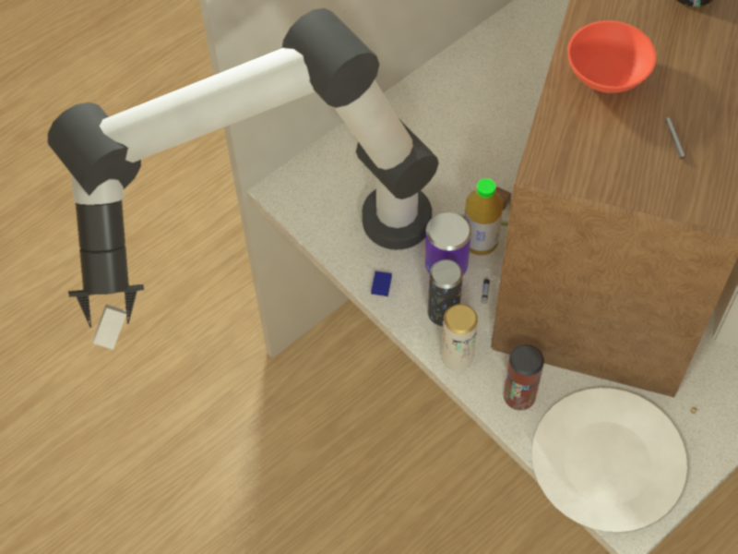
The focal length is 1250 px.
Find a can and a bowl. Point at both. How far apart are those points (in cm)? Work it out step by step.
Can: pixel (458, 336), depth: about 193.8 cm
Bowl: pixel (611, 55), depth: about 176.4 cm
Gap across the image: about 45.1 cm
Depth gap = 193.8 - 176.4 = 17.4 cm
Distance = sqrt(gap across the image^2 + depth gap^2) = sqrt(45.1^2 + 17.4^2) = 48.3 cm
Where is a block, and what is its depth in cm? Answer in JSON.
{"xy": [381, 283], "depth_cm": 211.2}
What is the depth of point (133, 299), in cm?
183.2
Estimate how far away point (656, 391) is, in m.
2.013
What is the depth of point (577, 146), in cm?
169.0
